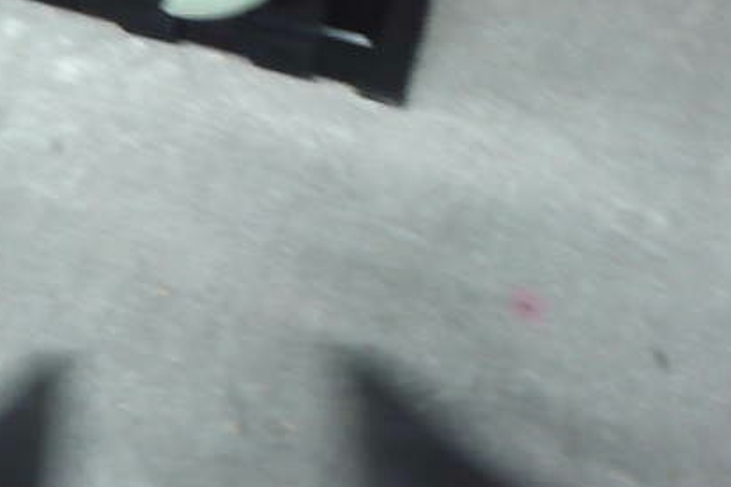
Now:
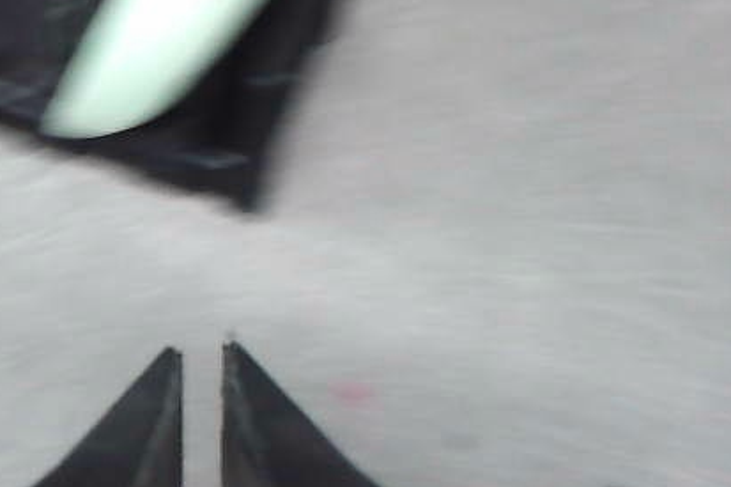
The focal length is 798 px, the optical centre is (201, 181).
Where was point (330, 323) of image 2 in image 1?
[499, 220]
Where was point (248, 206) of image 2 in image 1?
[399, 87]
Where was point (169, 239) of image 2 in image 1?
[302, 130]
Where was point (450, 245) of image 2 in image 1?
[642, 124]
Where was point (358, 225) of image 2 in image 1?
[527, 105]
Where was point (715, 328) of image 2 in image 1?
out of view
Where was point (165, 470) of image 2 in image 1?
on the gripper
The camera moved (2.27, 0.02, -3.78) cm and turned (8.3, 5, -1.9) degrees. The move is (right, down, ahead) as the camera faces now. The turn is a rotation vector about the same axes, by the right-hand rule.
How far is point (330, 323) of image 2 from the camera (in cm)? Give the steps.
In image 1: (499, 220)
Lens distortion: small
Corrected for the turn = (499, 220) rotated by (-8.3, -5, 1.9) degrees = (423, 344)
Disparity in x = 423 − 330 = 93 px
Pixels from centre = 423 − 201 = 222 px
Depth = (focal length × move right − pixels from centre × move ahead) / disparity = (798 × 2.27 − 222 × (-3.78)) / 93 = (1811.46 − (-839.16)) / 93 = 2650.62 / 93 = 28.5 cm
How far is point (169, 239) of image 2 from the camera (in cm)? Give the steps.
In image 1: (302, 130)
Lens distortion: small
Corrected for the turn = (302, 130) rotated by (-8.3, -5, 1.9) degrees = (232, 248)
Disparity in x = 232 − 169 = 63 px
Pixels from centre = 232 − 201 = 31 px
Depth = (focal length × move right − pixels from centre × move ahead) / disparity = (798 × 2.27 − 31 × (-3.78)) / 63 = (1811.46 − (-117.18)) / 63 = 1928.64 / 63 = 30.6 cm
